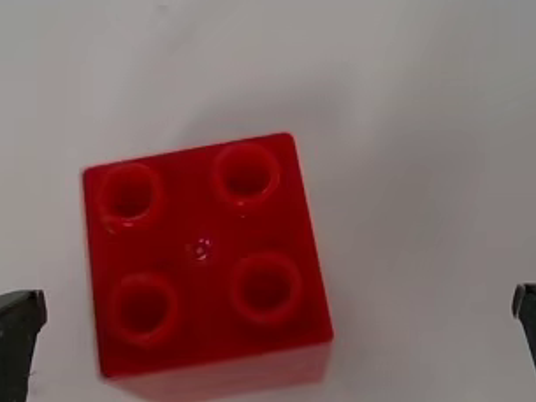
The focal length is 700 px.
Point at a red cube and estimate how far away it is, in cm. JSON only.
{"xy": [204, 265], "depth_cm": 9.5}
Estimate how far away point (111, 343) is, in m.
0.09
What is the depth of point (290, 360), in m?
0.10
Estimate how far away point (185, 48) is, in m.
0.15
